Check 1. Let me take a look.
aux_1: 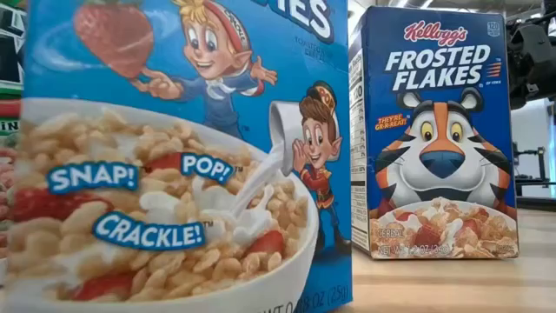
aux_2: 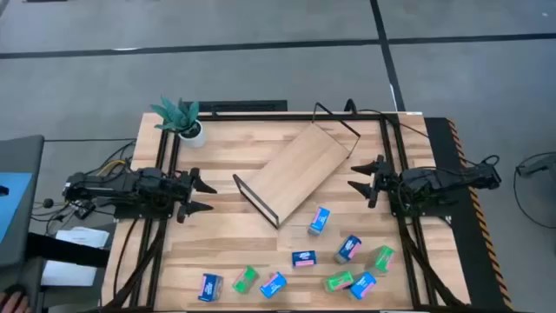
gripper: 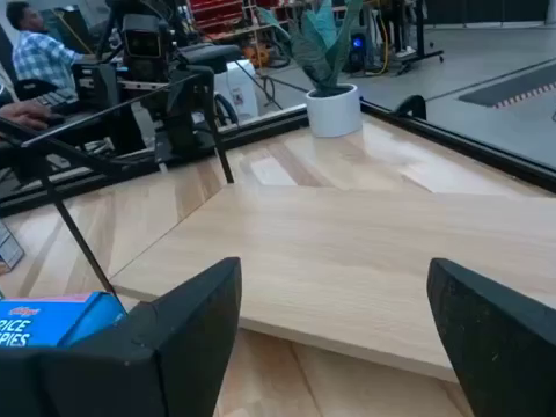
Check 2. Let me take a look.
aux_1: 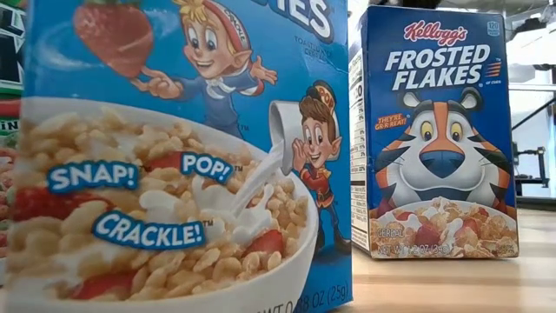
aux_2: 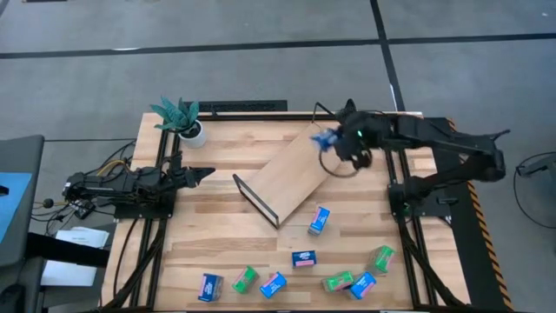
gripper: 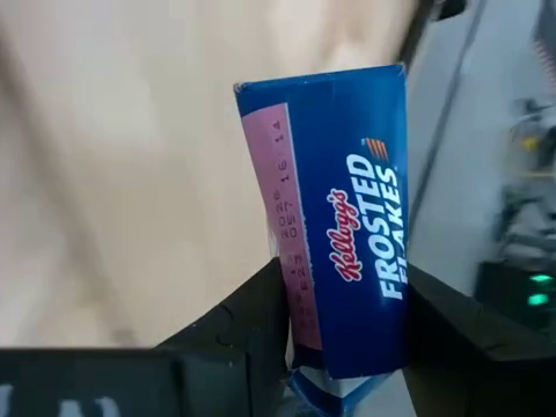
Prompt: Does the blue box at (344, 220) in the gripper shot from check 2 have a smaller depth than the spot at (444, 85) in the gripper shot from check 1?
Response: Yes

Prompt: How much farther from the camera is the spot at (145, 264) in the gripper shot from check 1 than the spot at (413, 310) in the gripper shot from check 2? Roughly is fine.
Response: 10 inches

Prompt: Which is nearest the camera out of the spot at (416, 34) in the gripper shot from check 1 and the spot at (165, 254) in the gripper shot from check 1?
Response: The spot at (165, 254) in the gripper shot from check 1

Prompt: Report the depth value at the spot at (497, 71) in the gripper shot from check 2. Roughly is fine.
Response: About 98 inches

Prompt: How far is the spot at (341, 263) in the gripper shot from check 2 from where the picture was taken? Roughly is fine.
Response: About 3 inches

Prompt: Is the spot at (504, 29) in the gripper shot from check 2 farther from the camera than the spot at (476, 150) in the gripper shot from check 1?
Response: Yes

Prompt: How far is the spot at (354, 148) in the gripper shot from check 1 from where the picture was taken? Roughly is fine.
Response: About 23 inches

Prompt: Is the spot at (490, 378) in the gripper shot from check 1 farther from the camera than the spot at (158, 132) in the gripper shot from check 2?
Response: No

